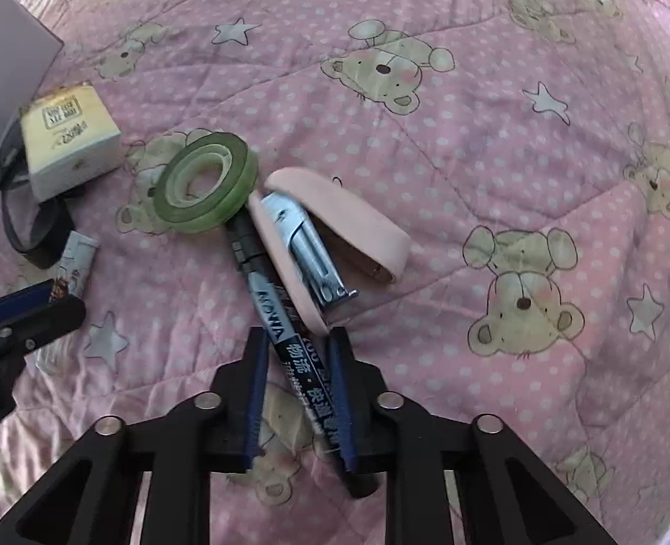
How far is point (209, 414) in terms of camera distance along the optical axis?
72 millimetres

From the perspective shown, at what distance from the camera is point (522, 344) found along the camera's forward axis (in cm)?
12.1

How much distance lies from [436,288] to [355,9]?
16.0 centimetres

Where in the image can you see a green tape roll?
(206,189)

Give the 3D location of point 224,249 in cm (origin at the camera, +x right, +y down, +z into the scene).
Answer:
(-4.7, -1.0, 13.5)

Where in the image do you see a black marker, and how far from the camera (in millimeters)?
[282,332], 118 millimeters

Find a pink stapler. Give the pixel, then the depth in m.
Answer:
[330, 238], 0.120 m

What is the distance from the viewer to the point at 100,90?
156 millimetres

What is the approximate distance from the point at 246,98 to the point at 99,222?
0.10 metres

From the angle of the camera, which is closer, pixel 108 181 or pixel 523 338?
pixel 523 338

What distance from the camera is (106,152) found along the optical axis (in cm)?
13.3

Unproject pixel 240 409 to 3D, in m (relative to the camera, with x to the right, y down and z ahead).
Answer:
(-0.024, 0.036, 0.079)

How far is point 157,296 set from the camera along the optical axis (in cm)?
13.5

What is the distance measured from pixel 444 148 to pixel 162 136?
0.462 ft

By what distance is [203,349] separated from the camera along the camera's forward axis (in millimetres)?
131

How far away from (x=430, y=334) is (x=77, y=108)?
8.38 inches

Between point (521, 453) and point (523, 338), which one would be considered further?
point (523, 338)

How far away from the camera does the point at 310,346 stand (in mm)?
119

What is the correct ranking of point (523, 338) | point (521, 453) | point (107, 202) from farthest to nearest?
point (107, 202), point (523, 338), point (521, 453)

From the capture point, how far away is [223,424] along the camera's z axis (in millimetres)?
74
